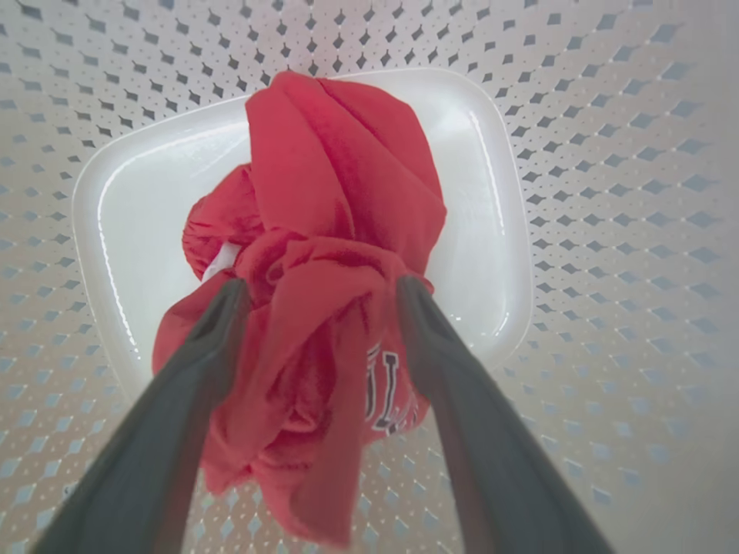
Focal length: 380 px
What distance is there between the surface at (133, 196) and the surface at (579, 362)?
Roughly 10.8 inches.

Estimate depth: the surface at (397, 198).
Roughly 5.8 inches.

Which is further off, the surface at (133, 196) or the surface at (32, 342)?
The surface at (133, 196).

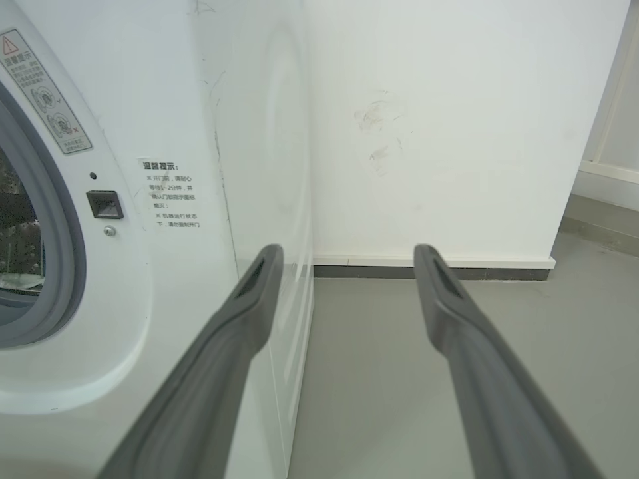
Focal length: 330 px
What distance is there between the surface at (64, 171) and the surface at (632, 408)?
Roughly 36.8 inches.

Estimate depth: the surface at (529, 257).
Roughly 35.6 inches.

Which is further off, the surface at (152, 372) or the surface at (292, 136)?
The surface at (292, 136).

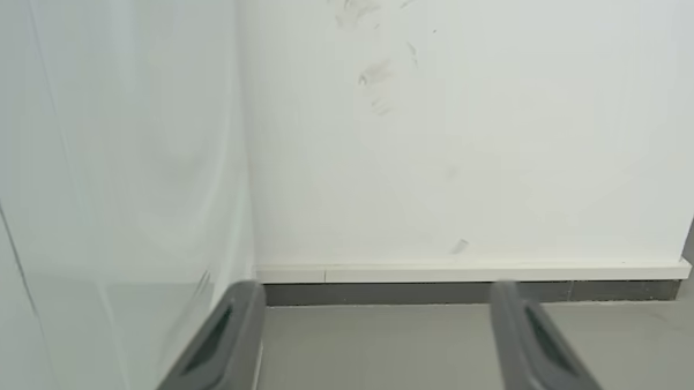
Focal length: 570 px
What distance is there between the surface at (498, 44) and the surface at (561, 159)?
Roughly 7.7 inches.

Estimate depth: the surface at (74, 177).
Roughly 9.6 inches.

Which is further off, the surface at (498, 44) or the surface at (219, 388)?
The surface at (498, 44).

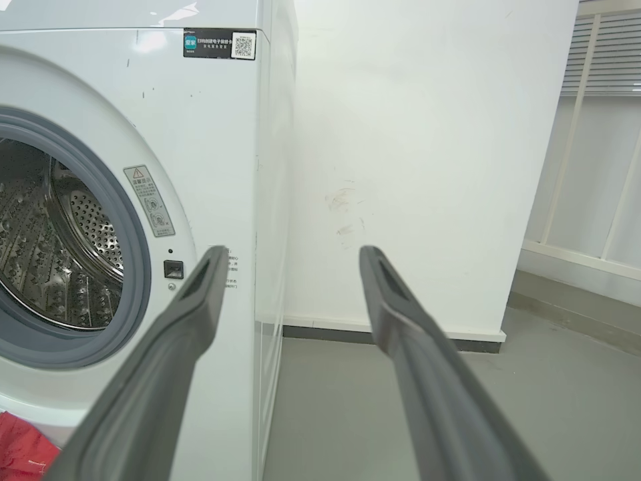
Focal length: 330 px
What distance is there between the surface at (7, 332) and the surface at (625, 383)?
Roughly 58.6 inches.

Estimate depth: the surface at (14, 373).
Roughly 16.6 inches.

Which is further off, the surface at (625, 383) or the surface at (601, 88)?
The surface at (601, 88).

